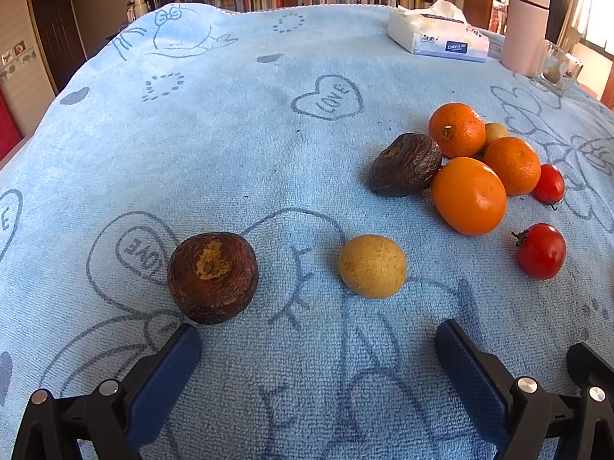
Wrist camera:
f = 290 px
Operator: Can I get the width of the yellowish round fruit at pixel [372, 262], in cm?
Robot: 3 cm.
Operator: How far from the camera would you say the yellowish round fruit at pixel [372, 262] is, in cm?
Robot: 11 cm.
